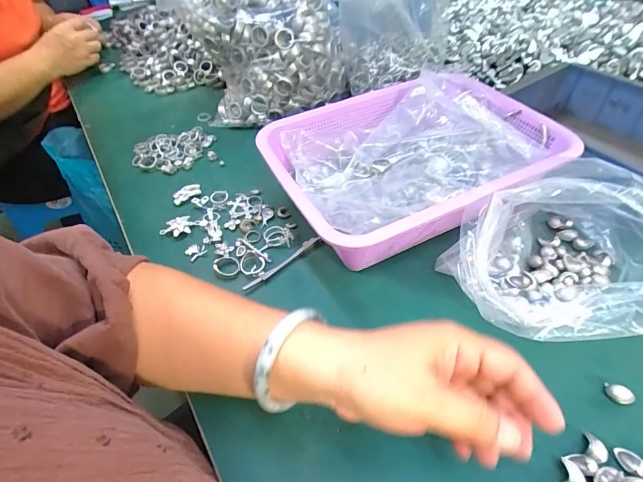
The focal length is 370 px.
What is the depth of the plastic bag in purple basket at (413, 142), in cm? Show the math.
Edges: (301, 190), (494, 111)
Physical size ≈ 24.5 cm
Size in the image = √((494 − 301)² + (190 − 111)²) = 209 px
Distance from the camera = focal length × physical size ÷ size in the image = 370 × 24.5 ÷ 209 = 43.4 cm
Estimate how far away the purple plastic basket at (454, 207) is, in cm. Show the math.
Edges: (315, 232), (559, 123)
Physical size ≈ 31.1 cm
Size in the image = √((559 − 315)² + (232 − 123)²) = 267 px
Distance from the camera = focal length × physical size ÷ size in the image = 370 × 31.1 ÷ 267 = 43.1 cm
